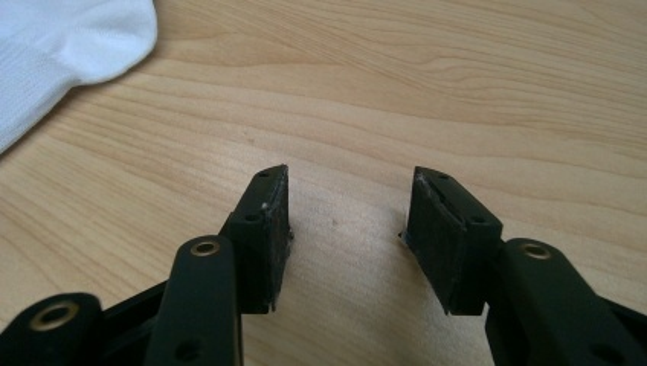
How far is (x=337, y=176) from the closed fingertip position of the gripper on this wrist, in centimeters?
1.1

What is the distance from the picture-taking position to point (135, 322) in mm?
61

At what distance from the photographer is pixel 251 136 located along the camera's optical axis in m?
0.127

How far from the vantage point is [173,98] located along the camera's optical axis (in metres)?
0.138

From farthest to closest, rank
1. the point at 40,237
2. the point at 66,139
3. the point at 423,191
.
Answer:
the point at 66,139 > the point at 40,237 > the point at 423,191

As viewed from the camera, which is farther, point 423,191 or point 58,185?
point 58,185

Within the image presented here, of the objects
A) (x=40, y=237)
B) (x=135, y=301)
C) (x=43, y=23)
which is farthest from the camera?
(x=43, y=23)

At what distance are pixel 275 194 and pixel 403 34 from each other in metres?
0.120

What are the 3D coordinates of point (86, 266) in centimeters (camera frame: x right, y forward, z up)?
(-7.3, 10.1, -2.6)

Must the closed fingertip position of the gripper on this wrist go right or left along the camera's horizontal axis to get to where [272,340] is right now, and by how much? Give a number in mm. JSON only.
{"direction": "left", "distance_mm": 23}

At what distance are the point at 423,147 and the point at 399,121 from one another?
0.049ft

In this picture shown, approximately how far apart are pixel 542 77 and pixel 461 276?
12.1 cm

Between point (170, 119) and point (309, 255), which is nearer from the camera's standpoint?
point (309, 255)

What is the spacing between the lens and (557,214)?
4.37 inches

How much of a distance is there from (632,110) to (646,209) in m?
0.048

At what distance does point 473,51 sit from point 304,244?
12.2 cm

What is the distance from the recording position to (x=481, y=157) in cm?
12.3

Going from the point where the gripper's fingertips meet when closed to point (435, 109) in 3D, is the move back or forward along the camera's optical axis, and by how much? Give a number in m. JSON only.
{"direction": "forward", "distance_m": 0.023}

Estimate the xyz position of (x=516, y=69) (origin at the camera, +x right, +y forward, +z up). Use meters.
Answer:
(0.087, 0.148, 0.051)

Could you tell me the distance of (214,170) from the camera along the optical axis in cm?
11.9

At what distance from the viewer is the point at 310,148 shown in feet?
0.409

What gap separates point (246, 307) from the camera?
7.3 centimetres

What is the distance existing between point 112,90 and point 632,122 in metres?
0.214

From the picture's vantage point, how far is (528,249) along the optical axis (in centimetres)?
6.7

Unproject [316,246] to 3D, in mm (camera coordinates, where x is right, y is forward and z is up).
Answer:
(-2, 105, -20)

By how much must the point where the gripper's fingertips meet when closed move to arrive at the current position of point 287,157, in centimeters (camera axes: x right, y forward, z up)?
(-2.2, 1.0, 1.6)

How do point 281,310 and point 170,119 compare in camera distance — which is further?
point 170,119
